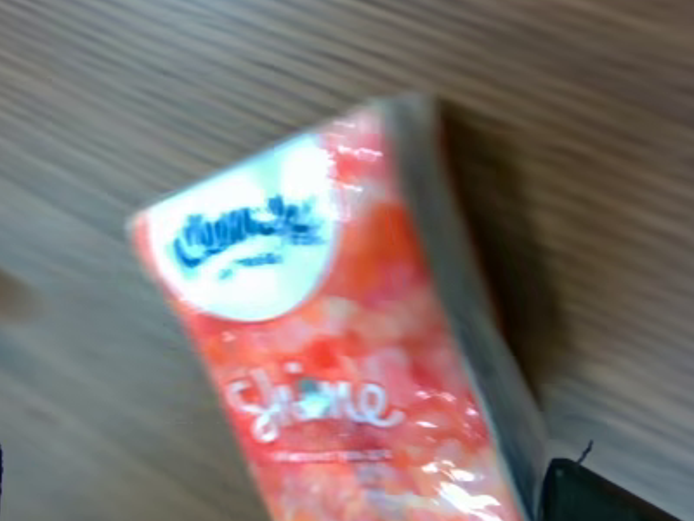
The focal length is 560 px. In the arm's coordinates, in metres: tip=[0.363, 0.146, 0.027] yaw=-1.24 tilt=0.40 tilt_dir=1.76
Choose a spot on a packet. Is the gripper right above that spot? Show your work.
Packet: at (306, 256)
Where the gripper would land: (282, 459)
Offset right in the image: about 0.004 m
Offset up in the image: about 0.039 m
Image right, in the arm's axes = (cos(yaw), sin(yaw)) = (cos(-1.24), sin(-1.24)) = (0.325, -0.946)
Image up, in the arm's axes = (-sin(yaw), cos(yaw)) = (0.946, 0.325)
Move = offset right * image right + offset up * image up = 0.004 * (0.325, -0.946) + 0.039 * (0.946, 0.325) = (0.038, 0.009) m
Target = tip + move = (0.363, 0.146) + (0.038, 0.009) = (0.401, 0.155) m
Distance to move = sqrt(0.038^2 + 0.009^2) = 0.039 m
Lined up (within 0.02 m)? 0.039 >= 0.02, so no
